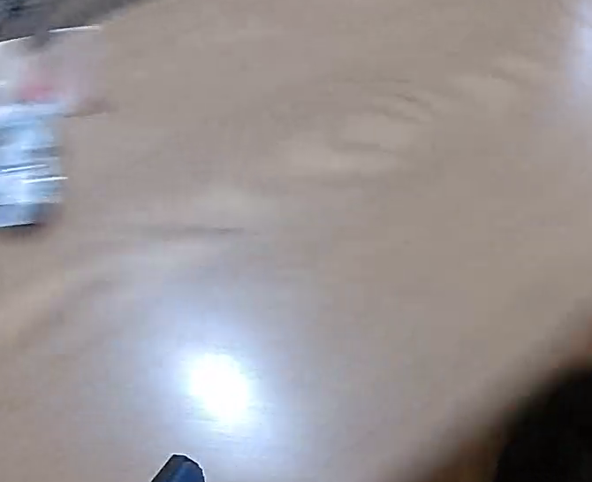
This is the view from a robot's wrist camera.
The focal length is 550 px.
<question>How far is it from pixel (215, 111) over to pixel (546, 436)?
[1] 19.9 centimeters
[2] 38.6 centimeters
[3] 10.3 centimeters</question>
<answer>[2] 38.6 centimeters</answer>
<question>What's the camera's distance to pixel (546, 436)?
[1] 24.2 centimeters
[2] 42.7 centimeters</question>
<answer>[2] 42.7 centimeters</answer>
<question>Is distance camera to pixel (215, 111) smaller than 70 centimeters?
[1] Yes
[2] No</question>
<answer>[1] Yes</answer>
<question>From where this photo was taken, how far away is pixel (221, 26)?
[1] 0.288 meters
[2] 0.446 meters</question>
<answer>[2] 0.446 meters</answer>
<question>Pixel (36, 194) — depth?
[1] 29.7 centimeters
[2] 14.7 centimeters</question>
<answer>[1] 29.7 centimeters</answer>
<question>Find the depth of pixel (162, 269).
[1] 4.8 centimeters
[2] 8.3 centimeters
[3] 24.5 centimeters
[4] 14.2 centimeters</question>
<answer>[3] 24.5 centimeters</answer>
